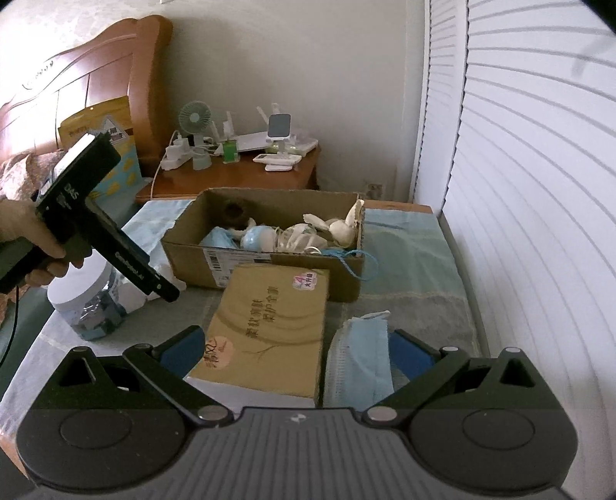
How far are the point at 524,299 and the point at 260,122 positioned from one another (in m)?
0.952

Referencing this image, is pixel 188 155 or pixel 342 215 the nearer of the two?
pixel 342 215

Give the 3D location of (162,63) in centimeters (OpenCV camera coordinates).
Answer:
(-46.5, -68.6, 72.1)

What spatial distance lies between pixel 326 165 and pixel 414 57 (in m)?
0.502

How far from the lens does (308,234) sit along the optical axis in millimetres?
331

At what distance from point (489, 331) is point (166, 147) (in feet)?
3.349

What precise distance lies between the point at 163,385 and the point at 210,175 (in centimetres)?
78.3

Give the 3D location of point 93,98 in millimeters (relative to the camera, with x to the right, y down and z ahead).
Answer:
(-791, -643, 757)

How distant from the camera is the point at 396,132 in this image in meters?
0.855

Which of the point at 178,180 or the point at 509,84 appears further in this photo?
the point at 178,180

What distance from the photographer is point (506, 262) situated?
24.5 centimetres

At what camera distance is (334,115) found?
86.2cm

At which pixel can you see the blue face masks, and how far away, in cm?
[360,358], 22.5 cm

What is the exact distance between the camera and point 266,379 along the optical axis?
0.187 meters

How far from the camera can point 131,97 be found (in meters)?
0.715

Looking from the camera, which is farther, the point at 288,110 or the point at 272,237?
the point at 288,110

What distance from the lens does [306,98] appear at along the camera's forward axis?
83.8cm

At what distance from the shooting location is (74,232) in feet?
0.635
